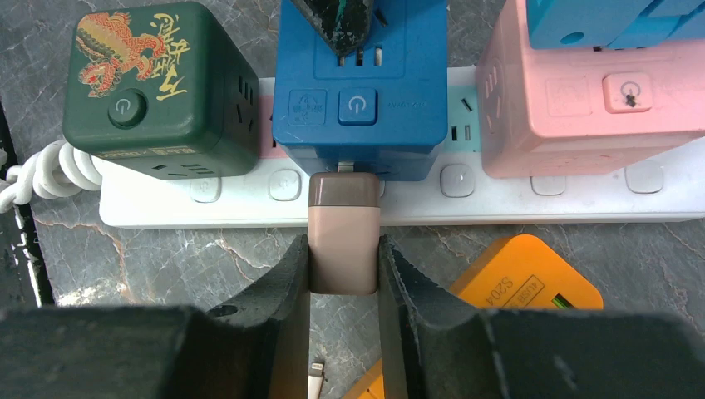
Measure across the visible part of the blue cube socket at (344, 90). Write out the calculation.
Actual size ≈ 5.8 cm
Endpoints: (275, 90), (446, 90)
Size in the image = 446 - 275 = 171 px
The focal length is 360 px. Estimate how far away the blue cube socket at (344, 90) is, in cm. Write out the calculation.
Depth = focal length × actual size / size in the image = 360 × 5.8 / 171 = 12.2 cm
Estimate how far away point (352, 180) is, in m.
0.134
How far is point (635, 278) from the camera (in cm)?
18.3
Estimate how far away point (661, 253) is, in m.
0.183
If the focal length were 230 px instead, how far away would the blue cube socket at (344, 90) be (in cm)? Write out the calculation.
Depth = focal length × actual size / size in the image = 230 × 5.8 / 171 = 7.8 cm
